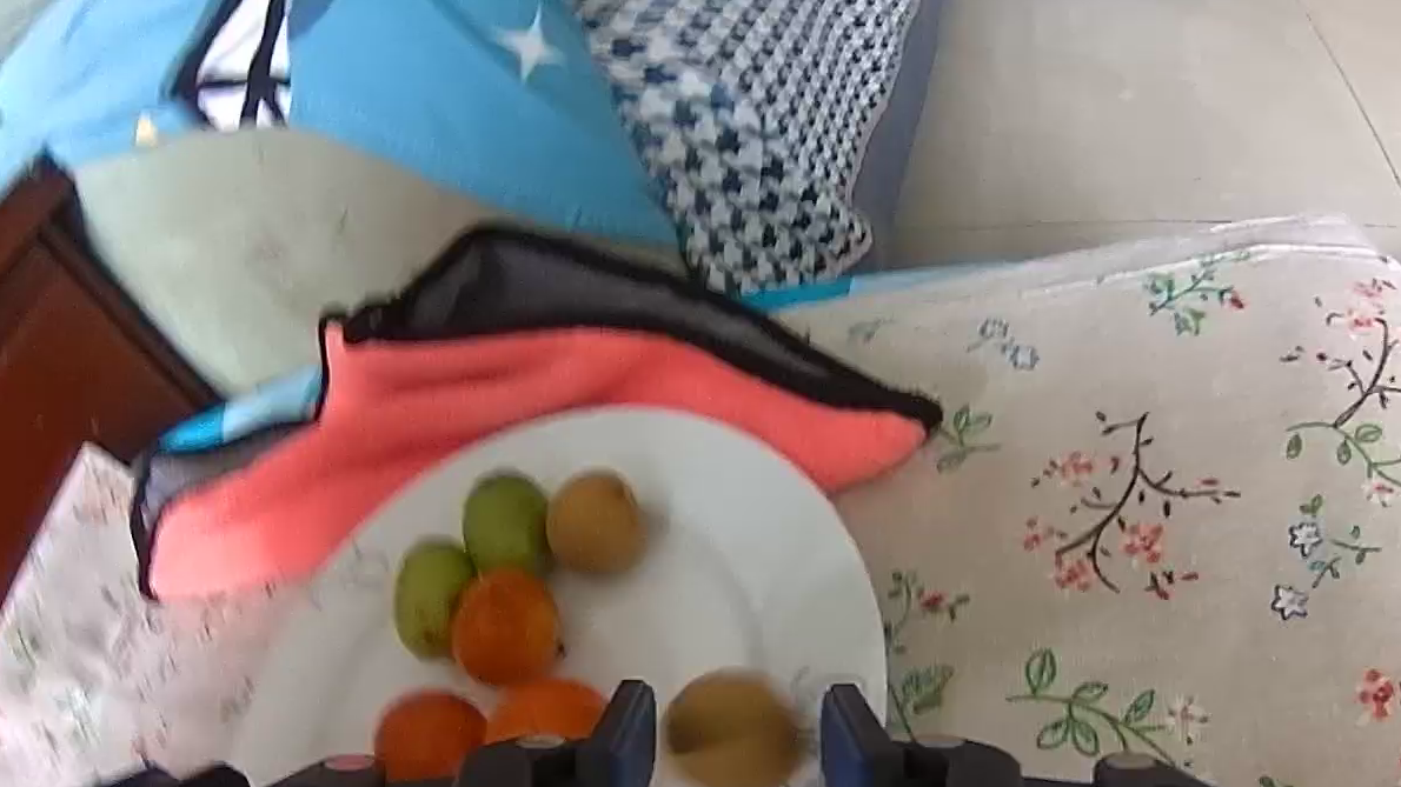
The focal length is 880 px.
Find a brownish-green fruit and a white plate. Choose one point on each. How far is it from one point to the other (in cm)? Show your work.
Brownish-green fruit: pixel (595, 520), depth ≈ 23.2 cm
White plate: pixel (751, 574), depth ≈ 22.0 cm
Difference in the image plane ≈ 4.3 cm
Depth difference = 23.2 - 22.0 = 1.2 cm
Total distance = sqrt(difference in the image plane^2 + depth difference^2) = sqrt(4.3^2 + 1.2^2) = 4.5 cm
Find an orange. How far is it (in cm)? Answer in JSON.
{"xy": [509, 617], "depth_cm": 21.8}
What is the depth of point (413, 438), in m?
0.29
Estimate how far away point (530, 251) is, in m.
0.32
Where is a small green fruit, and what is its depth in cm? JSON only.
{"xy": [503, 520], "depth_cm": 24.1}
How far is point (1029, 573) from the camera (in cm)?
20.5
